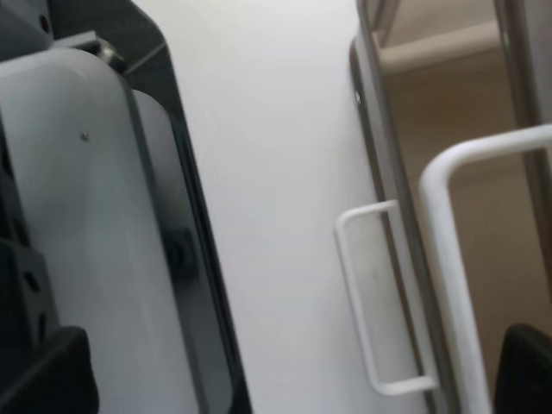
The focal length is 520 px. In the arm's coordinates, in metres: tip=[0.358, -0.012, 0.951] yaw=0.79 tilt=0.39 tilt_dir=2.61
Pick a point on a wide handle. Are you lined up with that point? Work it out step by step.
Wide handle: at (448, 260)
Going straight down, the gripper lands at: (304, 245)
Error right in the picture ≈ 0.037 m
Error up in the picture ≈ 0.018 m (measured parallel to the ground, though from here the point appears below the landing spot)
Picture right, in the arm's axes = (cos(yaw), sin(yaw)) = (cos(0.79), sin(0.79)) = (0.704, 0.710)
Picture up, in the arm's axes = (-sin(yaw), cos(yaw)) = (-0.710, 0.704)
Move = error right × picture right + error up × picture up = 0.037 × (0.704, 0.710) + 0.018 × (-0.710, 0.704) = (0.013, 0.039) m
Target = tip + move = (0.358, -0.012) + (0.013, 0.039) = (0.371, 0.027) m
Length of the move = √(0.013² + 0.039²) = 0.041 m
Lined up (within 0.02 m)? 0.041 ≥ 0.02, so no
